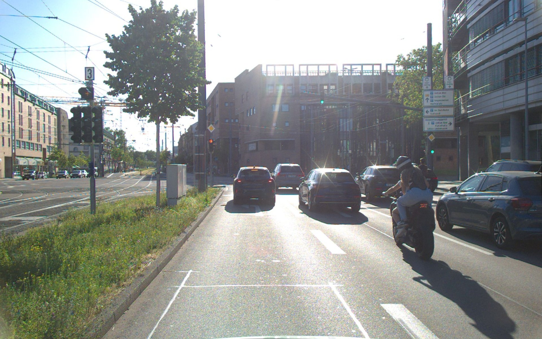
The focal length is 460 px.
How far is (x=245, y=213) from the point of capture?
1468cm

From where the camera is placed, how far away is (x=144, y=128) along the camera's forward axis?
5080 centimetres

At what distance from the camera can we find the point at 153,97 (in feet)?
43.0

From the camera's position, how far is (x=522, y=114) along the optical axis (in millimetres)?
26775

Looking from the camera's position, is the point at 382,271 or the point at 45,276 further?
the point at 382,271

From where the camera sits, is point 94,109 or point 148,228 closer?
point 148,228

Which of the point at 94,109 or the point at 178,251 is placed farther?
the point at 94,109

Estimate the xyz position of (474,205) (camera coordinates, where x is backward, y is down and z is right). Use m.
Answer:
(-9.92, 0.81, 4.34)

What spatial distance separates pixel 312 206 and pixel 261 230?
15.7 ft

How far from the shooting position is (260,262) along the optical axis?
723 centimetres

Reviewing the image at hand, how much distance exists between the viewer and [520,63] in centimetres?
2530

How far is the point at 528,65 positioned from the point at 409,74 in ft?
99.3

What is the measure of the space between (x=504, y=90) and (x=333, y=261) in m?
23.7

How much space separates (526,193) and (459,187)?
2.37 m

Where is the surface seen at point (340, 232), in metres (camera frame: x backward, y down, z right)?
(-10.64, 1.46, 1.53)

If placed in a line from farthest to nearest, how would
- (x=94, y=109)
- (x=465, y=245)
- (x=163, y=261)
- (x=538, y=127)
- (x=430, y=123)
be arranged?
1. (x=430, y=123)
2. (x=538, y=127)
3. (x=94, y=109)
4. (x=465, y=245)
5. (x=163, y=261)

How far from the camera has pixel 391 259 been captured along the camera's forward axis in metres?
7.63

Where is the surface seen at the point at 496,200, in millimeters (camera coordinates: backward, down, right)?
(-9079, 638, 4411)

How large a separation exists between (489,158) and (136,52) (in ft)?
176

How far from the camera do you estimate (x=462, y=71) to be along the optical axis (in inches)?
1349

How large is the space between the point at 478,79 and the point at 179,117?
23859 mm

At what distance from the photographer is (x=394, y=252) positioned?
8321 millimetres

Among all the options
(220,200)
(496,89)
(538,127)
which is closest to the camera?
(220,200)
